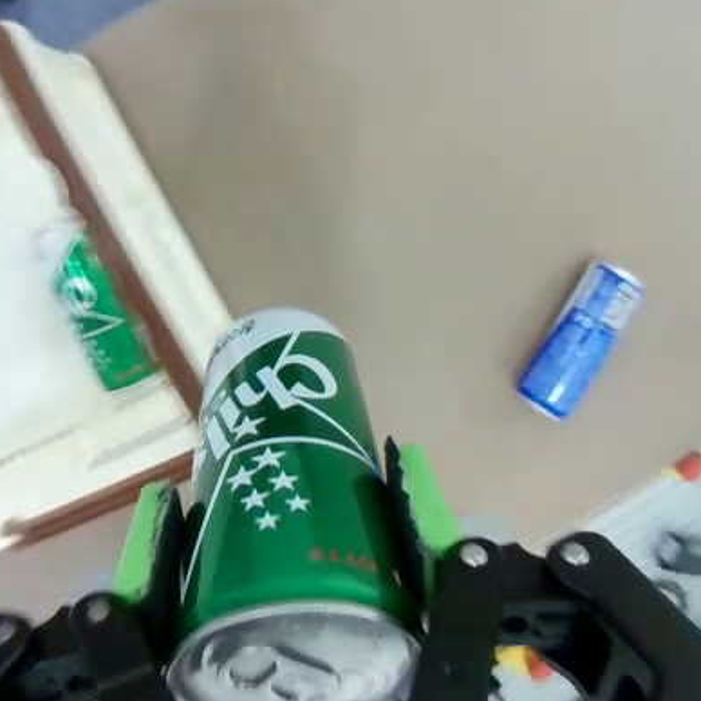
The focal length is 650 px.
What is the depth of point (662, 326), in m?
0.54
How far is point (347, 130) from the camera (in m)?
0.48
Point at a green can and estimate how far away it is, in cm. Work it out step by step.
Position in the image: (111, 336)
Edges: (56, 226), (134, 382)
Size in pixels = sqrt((134 - 56)^2 + (382 - 226)^2) = 174 px
Physical size ≈ 13.0 cm
Depth = focal length * physical size / size in pixels = 650 * 13.0 / 174 = 48.6 cm
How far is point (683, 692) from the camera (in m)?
0.07
